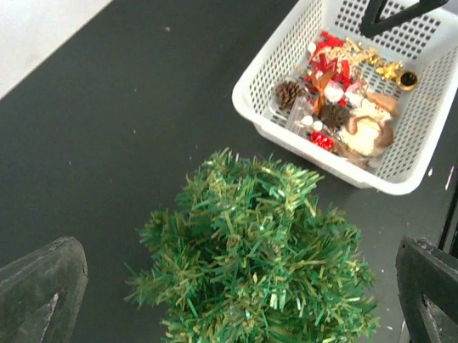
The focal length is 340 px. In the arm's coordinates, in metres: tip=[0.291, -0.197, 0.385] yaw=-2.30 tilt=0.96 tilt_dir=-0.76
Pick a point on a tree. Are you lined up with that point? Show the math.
Tree: pixel (257, 258)
Where the gripper would land if it went straight down: (238, 287)
Offset right in the picture ≈ 0.009 m
Offset up in the picture ≈ 0.014 m
Picture right, in the arm's axes = (cos(yaw), sin(yaw)) = (cos(-2.30), sin(-2.30)) = (-0.666, -0.746)
Picture up, in the arm's axes = (-sin(yaw), cos(yaw)) = (0.746, -0.666)
Move = offset right × picture right + offset up × picture up = 0.009 × (-0.666, -0.746) + 0.014 × (0.746, -0.666) = (0.004, -0.016) m
New position = tip + move = (0.291, -0.197) + (0.004, -0.016) = (0.295, -0.213) m
Distance to move = √(0.004² + (-0.016)²) = 0.016 m
Lined up (within 0.02 m)? 0.016 < 0.02, so yes
